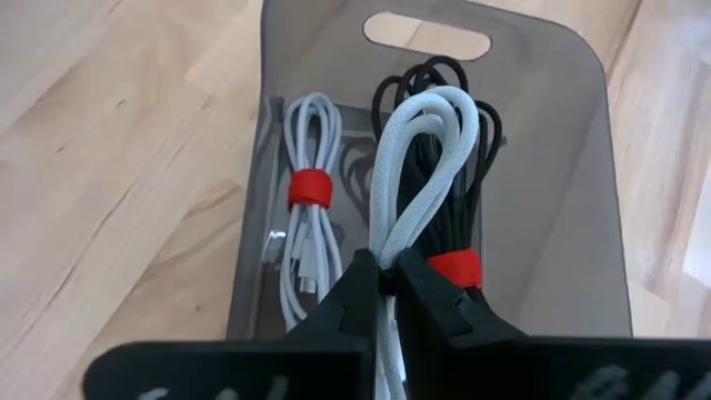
Input: Am I right that point 499,262 is closer to the camera than point 667,180, or not? (Y/N)
Output: Y
Input: From the camera's point of view, is the grey tray at 578,211 more than 300 mm away? (Y/N)
Output: N
Input: Using depth, how far is the grey tray at 578,211 from point 122,286 (millimeters)? Digits only.
Output: 258
Input: From this vantage point, how far off is point 32,297 (millimeters)? Digits only.
Output: 157
Input: What is the distance between the camera and point 70,189 (millimeters)? Digits only.
Output: 169
Input: camera to point 538,70 distance pls
Measure in millimeters. Digits only.
Output: 160
